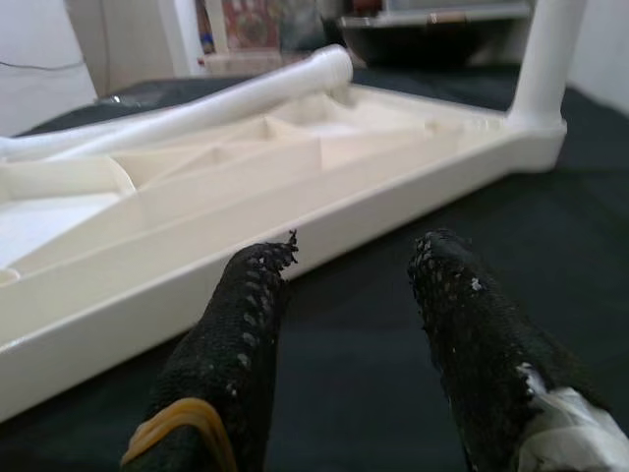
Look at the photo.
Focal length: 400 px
### In terms of distance from the camera, by what margin does point [255, 260] exceed point [531, 325]? Give it in mm.
approx. 20 mm

### So is point [241, 53] further from the camera than 400 mm, would you say? Answer yes or no.
yes

### Which one is more distant from the lens: point [599, 224] or point [490, 298]?
point [599, 224]

### Estimate, in the real 3D scene, the distance from point [531, 325] to point [599, 224]. Give it in mm.
approx. 229 mm

### distance camera point [519, 107]
Give it in mm.
approx. 298 mm

### I want to know how far point [71, 350] is from the camera. Give it in mm.
approx. 150 mm

